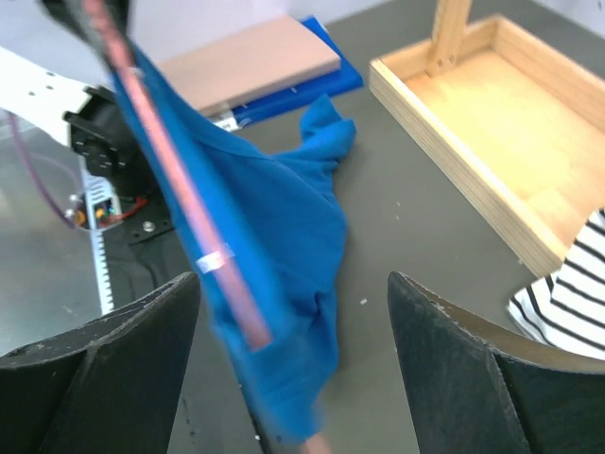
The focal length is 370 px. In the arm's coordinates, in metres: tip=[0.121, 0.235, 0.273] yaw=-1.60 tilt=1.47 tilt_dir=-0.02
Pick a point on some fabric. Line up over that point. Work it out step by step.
Fabric: pixel (560, 311)
Where the gripper would land: (325, 399)
Offset right in the picture ≈ 0.219 m
Offset up in the picture ≈ 0.058 m
Picture right, in the arm's axes = (cos(yaw), sin(yaw)) = (cos(-1.60), sin(-1.60)) = (-0.029, -1.000)
Picture up, in the arm's axes = (-sin(yaw), cos(yaw)) = (1.000, -0.029)
Move = offset right * picture right + offset up * picture up = 0.219 * (-0.029, -1.000) + 0.058 * (1.000, -0.029) = (0.052, -0.221) m
New position = tip + move = (0.121, 0.235) + (0.052, -0.221) = (0.173, 0.014) m
Length of the move = sqrt(0.052^2 + (-0.221)^2) = 0.227 m
Lined up already (within 0.02 m)? 0.227 >= 0.02, so no
